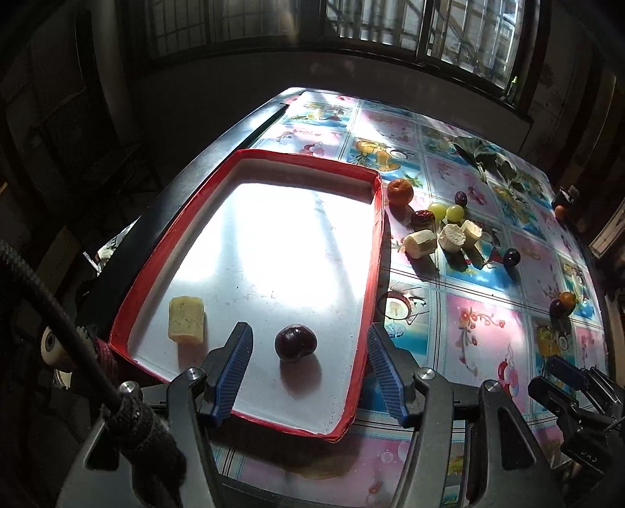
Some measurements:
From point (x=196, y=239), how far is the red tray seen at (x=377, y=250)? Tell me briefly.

The distance is about 19.2cm.

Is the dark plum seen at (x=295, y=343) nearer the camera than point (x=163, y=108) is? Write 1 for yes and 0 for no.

1

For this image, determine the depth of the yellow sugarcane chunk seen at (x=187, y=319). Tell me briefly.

Roughly 16.8cm from the viewpoint.

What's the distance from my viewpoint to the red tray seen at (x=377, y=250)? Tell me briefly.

I'd estimate 21.4cm.

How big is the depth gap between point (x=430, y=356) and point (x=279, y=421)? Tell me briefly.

Point (x=430, y=356) is 3.5cm farther back.

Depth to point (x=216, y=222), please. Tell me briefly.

Its depth is about 26.3cm.

